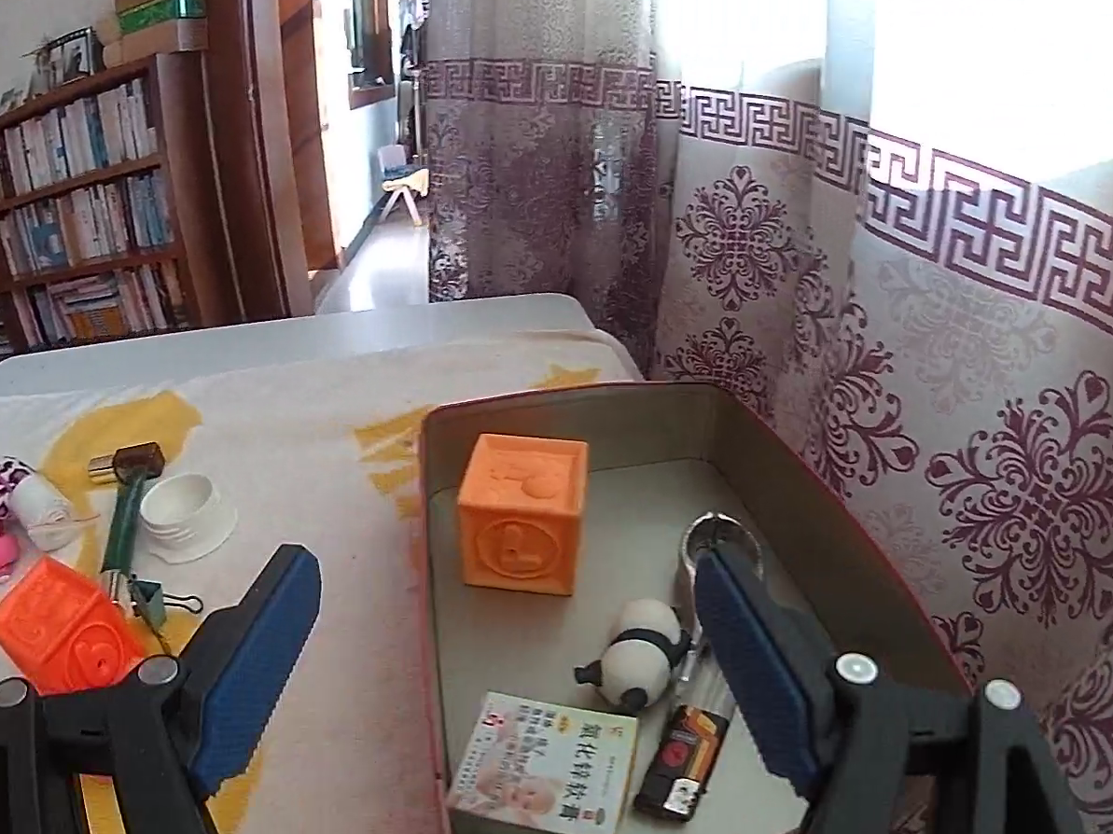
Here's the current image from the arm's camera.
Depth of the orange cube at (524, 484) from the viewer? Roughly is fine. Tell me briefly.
The distance between the lens and the orange cube at (524, 484) is 25 cm.

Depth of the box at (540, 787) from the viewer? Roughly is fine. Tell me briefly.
The distance between the lens and the box at (540, 787) is 14 cm.

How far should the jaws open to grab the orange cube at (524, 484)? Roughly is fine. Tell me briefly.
The width across the orange cube at (524, 484) works out to 5 cm.

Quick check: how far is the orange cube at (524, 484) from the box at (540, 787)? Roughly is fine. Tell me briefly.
The orange cube at (524, 484) and the box at (540, 787) are 14 cm apart.

